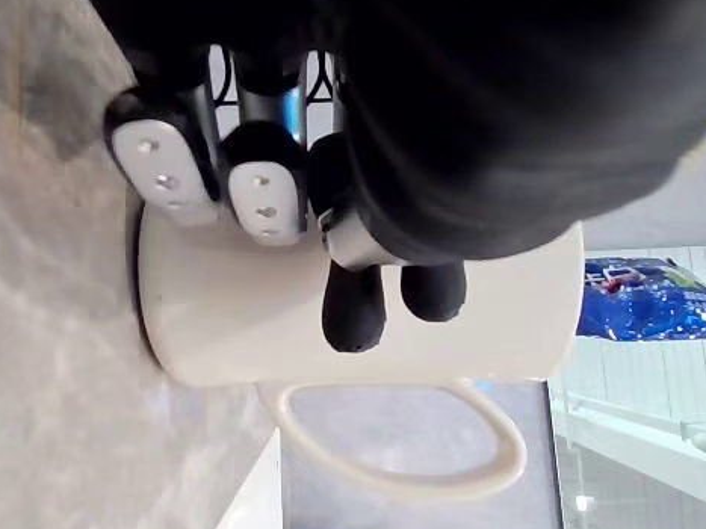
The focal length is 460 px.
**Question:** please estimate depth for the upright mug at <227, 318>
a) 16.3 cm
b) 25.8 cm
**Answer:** a)

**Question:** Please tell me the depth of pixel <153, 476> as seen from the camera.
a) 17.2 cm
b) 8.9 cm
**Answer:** a)

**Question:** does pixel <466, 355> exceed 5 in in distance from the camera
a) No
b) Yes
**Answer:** b)

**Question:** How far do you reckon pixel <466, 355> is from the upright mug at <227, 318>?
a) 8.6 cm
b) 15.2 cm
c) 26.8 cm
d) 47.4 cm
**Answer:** a)

